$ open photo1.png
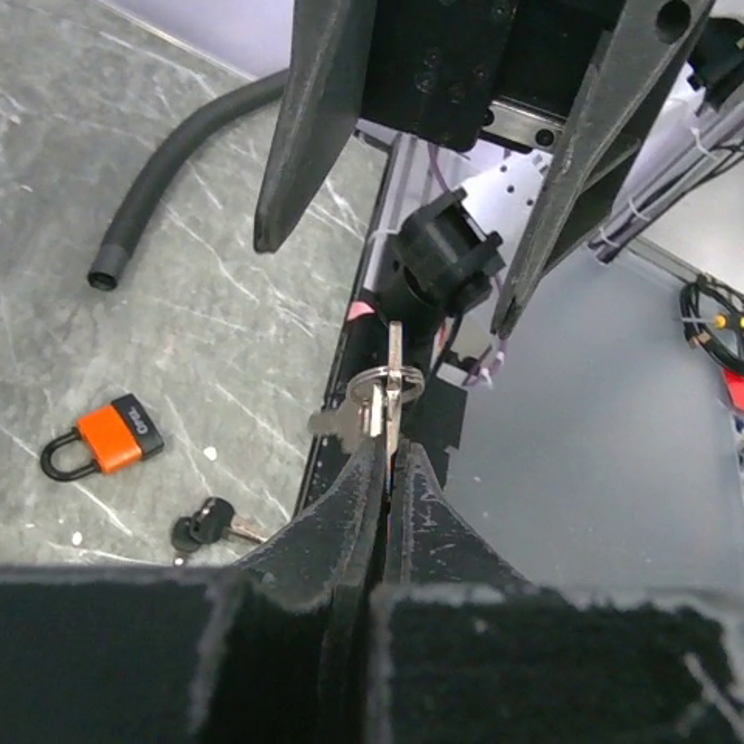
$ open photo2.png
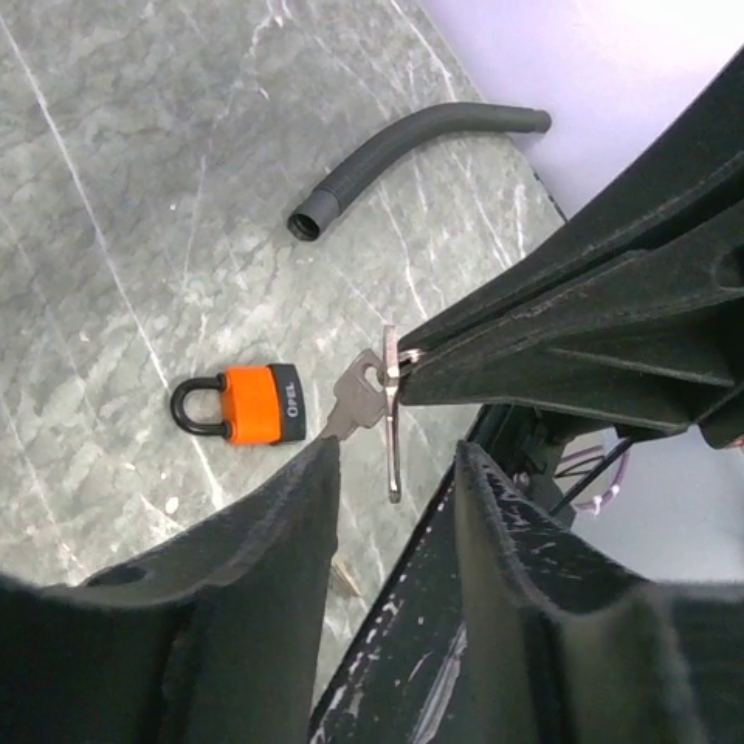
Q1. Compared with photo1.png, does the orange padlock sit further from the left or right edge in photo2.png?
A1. left

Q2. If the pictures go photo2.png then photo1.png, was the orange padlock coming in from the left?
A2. no

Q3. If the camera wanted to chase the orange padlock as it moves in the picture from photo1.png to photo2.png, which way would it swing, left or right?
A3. right

